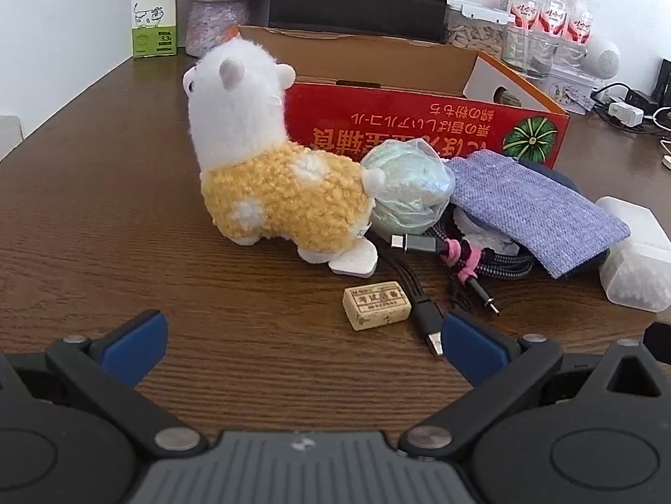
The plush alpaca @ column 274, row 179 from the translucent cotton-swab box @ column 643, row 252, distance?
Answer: 24.3 centimeters
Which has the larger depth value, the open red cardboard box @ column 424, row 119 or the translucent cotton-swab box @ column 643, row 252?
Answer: the open red cardboard box
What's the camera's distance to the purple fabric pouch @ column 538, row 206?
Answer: 24.4 centimeters
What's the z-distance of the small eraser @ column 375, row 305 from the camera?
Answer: 21.5 centimeters
